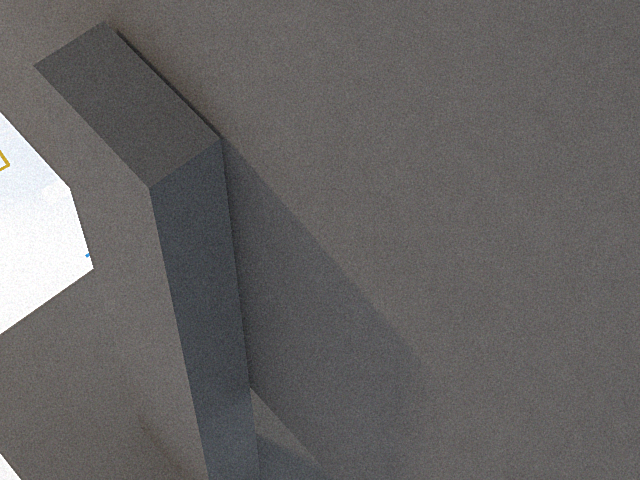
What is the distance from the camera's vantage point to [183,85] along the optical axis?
39.8 centimetres

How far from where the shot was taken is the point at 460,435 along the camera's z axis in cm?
38.7

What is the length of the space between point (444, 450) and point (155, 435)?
242 millimetres

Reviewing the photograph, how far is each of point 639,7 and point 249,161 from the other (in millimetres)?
193

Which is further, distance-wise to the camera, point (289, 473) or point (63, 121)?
point (289, 473)

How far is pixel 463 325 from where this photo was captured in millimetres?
339

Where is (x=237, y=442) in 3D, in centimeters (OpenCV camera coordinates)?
(-3.3, 8.2, 57.2)

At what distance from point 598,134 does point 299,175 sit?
13.6 cm

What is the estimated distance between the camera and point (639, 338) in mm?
272

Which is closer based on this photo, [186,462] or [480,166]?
[480,166]

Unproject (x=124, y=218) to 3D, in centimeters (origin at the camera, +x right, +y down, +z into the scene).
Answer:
(-5.9, -0.7, 42.9)

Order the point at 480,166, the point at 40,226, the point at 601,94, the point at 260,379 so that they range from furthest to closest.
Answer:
the point at 40,226 → the point at 260,379 → the point at 480,166 → the point at 601,94

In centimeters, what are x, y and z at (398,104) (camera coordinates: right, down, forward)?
(1.6, -2.8, 29.5)

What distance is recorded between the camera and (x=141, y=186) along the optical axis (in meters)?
0.391

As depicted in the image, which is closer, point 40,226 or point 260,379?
point 260,379

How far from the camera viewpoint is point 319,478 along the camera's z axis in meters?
0.629

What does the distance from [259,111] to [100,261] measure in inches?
5.95

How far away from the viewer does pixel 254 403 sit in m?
0.647

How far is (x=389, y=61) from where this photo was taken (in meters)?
0.287

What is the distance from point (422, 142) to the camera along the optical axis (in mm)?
297

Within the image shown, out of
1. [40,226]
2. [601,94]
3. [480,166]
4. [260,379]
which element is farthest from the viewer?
[40,226]

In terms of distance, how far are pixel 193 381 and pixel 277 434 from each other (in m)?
0.148
